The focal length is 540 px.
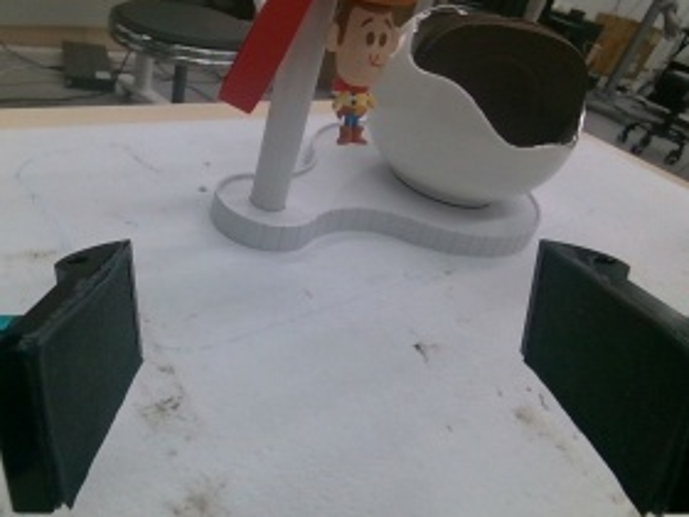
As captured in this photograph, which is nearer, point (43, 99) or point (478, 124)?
point (478, 124)

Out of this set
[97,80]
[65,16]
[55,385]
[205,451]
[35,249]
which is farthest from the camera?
[97,80]

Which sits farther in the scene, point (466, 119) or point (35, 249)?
point (466, 119)

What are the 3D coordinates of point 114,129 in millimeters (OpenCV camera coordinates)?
(-154, -87, 343)

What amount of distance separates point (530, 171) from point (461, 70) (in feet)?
0.248

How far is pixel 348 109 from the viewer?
243 millimetres

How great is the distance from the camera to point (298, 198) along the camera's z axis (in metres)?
0.311

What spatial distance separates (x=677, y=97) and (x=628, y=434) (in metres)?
4.004

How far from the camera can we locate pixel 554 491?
207 mm

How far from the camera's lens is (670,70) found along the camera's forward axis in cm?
340.4

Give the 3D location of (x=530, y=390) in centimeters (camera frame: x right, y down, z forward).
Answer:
(8.3, 6.0, 25.1)

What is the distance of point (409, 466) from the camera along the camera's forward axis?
19.4 cm

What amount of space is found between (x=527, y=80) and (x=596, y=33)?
3971 mm

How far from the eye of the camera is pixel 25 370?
6.3 cm

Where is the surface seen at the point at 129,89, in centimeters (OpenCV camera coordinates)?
(-82.6, -64.8, 197.8)

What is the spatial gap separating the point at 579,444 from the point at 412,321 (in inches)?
3.43

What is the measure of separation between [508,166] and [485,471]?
0.179 metres

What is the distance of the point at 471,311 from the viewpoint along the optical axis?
289mm

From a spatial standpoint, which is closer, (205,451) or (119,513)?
(119,513)

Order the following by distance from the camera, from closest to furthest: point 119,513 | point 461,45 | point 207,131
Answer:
point 119,513 < point 461,45 < point 207,131

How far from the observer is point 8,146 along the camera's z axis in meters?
0.289

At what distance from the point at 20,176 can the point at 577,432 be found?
11.71 inches

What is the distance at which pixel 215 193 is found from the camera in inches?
11.28
